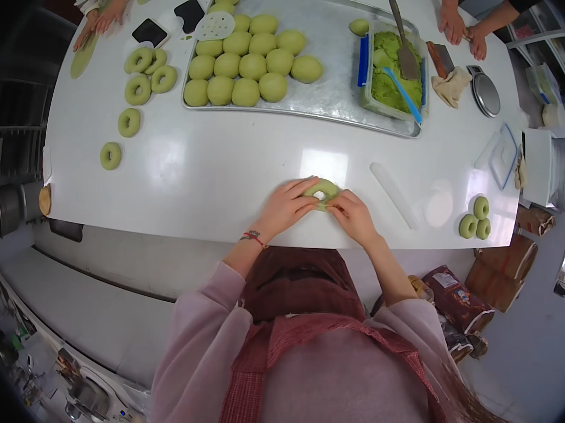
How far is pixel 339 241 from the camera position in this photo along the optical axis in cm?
52.0

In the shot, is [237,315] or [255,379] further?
[237,315]

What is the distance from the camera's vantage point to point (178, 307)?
0.293 metres

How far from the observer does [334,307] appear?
38.7 centimetres

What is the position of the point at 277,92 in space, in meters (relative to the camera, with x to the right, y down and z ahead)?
(-0.013, -0.259, 0.422)

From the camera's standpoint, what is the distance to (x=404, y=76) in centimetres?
35.5

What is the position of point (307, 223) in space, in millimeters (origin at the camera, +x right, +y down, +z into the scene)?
(59, 28, 505)

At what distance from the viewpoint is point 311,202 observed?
462mm

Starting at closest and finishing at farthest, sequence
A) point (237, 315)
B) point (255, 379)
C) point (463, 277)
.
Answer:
point (255, 379)
point (237, 315)
point (463, 277)

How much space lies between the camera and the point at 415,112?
1.212ft

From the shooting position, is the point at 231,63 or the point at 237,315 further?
the point at 231,63

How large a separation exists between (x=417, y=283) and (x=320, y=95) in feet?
4.854

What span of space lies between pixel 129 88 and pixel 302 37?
452 mm

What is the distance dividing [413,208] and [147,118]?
2.410 ft

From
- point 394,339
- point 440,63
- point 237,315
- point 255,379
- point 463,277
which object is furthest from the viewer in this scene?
point 463,277

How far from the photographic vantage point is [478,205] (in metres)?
0.495

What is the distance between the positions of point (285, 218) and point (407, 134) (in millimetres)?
369

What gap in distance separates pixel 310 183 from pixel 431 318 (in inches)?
14.43

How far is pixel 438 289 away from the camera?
3.910ft

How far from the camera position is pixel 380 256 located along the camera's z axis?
39.1cm

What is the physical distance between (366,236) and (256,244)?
22.0 centimetres

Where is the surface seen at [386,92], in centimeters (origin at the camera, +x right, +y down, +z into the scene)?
(22.9, -27.2, 39.5)

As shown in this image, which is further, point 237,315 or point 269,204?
point 269,204
